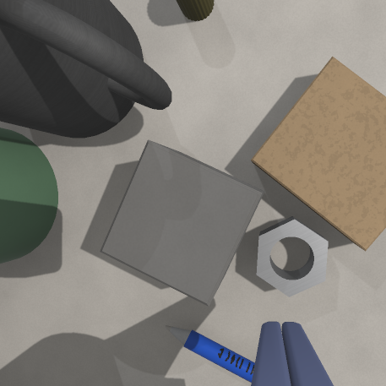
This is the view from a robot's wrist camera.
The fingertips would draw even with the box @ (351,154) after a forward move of 1.9 inches.
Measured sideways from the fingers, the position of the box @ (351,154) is 1.3 inches to the right.
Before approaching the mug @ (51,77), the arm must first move 3.2 inches to the left and 3.3 inches up.
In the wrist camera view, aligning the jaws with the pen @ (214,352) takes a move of 1.1 inches to the left and 1.9 inches down.
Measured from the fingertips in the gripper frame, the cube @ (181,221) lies 1.5 inches to the left, 1.3 inches up and 0.8 inches forward.
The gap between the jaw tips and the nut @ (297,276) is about 1.8 inches.
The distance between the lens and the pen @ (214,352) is 6.7 inches.
